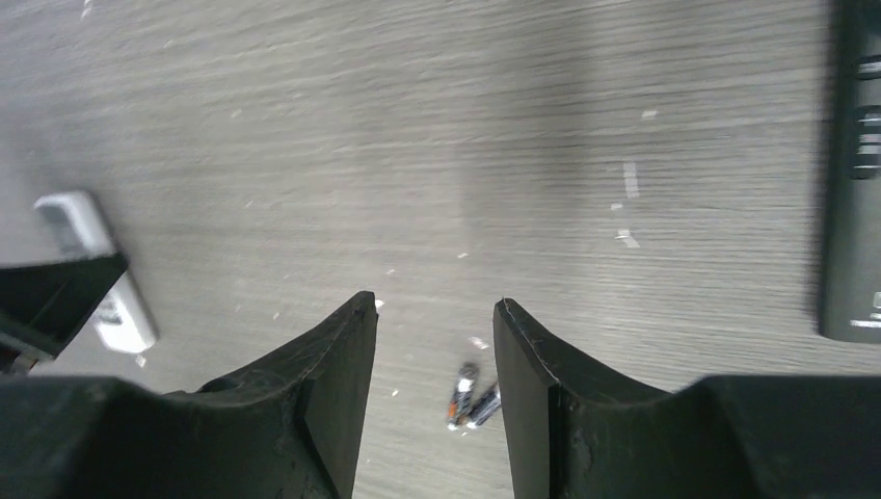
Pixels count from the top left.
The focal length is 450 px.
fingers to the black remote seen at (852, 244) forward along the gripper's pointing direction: 1.5cm.
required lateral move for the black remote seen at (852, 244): Right.
